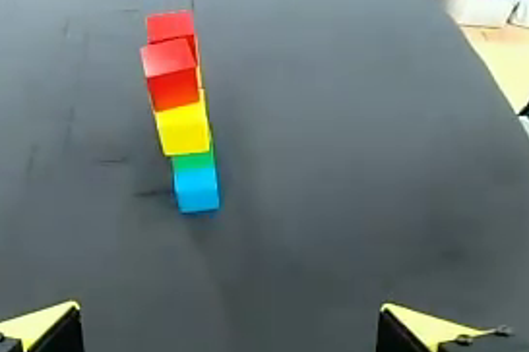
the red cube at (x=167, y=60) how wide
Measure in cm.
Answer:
2.9 cm
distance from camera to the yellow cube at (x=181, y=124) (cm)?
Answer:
24.6 cm
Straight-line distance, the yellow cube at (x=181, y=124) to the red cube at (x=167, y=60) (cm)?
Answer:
4.0 cm
